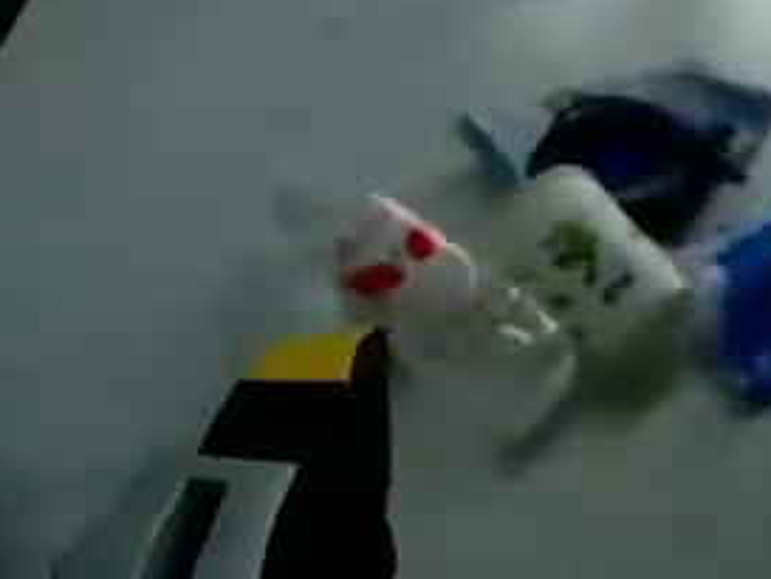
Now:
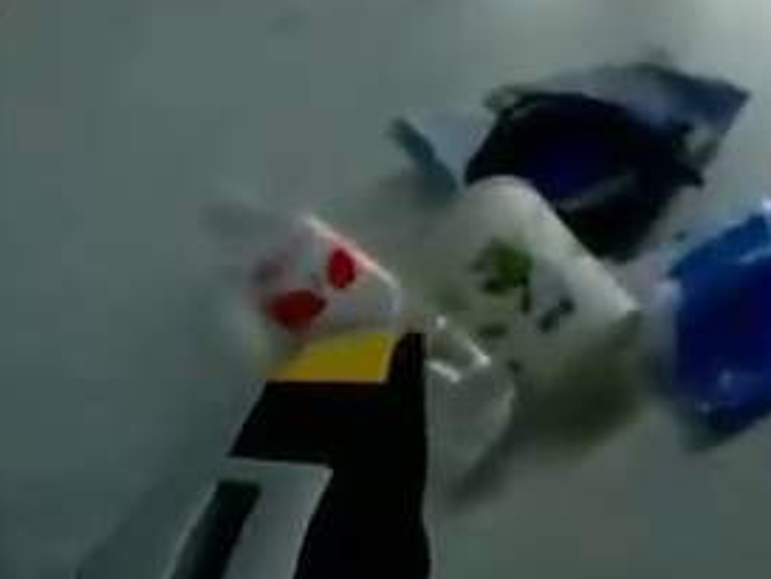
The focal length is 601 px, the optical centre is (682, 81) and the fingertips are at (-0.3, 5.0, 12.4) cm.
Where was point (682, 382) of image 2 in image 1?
[724, 358]
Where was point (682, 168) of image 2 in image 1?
[724, 165]
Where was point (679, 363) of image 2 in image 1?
[723, 340]
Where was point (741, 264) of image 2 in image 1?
out of view
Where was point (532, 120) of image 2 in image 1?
[584, 121]
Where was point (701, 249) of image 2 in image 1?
[742, 241]
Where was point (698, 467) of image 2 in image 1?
[737, 437]
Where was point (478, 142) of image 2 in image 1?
[536, 140]
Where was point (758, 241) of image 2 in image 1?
out of view
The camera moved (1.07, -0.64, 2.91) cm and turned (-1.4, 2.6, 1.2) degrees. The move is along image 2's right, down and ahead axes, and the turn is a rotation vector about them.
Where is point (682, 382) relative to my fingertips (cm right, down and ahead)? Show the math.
In image 1: (724, 358)
Lens distortion: too large to triangulate
Estimated depth ~ 23.1 cm
Right of the camera ~ 0.0 cm
Down from the camera ~ 12.7 cm
Offset = (right, down, depth) - fingertips = (0.0, 12.7, 23.1) - (-0.3, 5.0, 12.4) = (0.3, 7.7, 10.7) cm
Between the fingers? no
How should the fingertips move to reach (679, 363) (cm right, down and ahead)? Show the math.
In image 1: (723, 340)
Lens distortion: too large to triangulate
Estimated depth ~ 23.3 cm
Right of the camera ~ -0.1 cm
Down from the camera ~ 11.9 cm
Offset = (right, down, depth) - fingertips = (-0.1, 11.9, 23.3) - (-0.3, 5.0, 12.4) = (0.2, 6.9, 10.9) cm
Between the fingers? no
